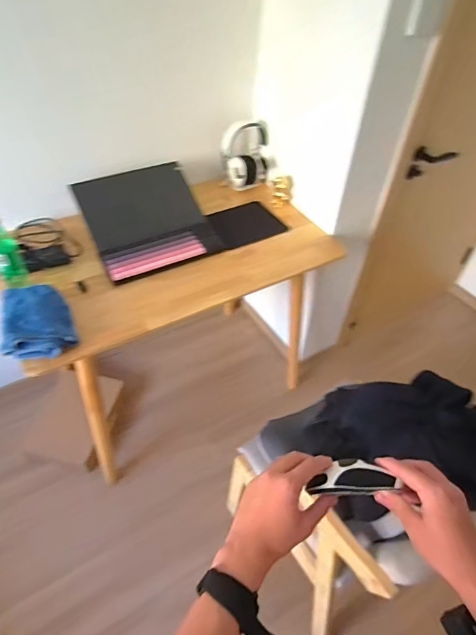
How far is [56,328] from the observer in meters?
1.02

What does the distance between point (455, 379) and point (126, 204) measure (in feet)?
5.71

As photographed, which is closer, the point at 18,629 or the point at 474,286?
the point at 18,629

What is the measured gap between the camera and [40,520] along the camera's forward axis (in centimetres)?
161.0

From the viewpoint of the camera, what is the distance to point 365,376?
2.05 metres

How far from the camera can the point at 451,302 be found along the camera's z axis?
223.5cm

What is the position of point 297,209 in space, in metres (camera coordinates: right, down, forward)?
(0.218, -0.398, 1.549)

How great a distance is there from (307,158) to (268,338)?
1.01 m

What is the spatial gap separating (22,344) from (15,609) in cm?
103.9

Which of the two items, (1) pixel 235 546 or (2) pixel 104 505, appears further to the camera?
(2) pixel 104 505

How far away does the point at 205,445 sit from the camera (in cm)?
209.4

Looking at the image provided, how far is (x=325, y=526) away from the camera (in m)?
0.90

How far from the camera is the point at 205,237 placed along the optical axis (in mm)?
1382

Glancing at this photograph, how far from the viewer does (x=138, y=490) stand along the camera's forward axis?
191.3 centimetres

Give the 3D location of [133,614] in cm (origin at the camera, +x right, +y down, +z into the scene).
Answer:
(-42.1, 119.4, 169.1)

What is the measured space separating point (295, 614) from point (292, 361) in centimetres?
90.4

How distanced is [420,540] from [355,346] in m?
1.61

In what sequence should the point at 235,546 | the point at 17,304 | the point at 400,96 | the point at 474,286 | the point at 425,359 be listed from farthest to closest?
the point at 474,286 → the point at 425,359 → the point at 400,96 → the point at 17,304 → the point at 235,546

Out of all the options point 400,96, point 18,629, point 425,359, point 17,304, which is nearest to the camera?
point 17,304

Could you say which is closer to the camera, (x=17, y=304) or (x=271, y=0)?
(x=17, y=304)

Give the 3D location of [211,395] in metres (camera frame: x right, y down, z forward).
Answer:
(-0.135, 0.391, 2.119)

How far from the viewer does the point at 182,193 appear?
54.75 inches

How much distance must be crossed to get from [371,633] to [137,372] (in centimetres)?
129.0
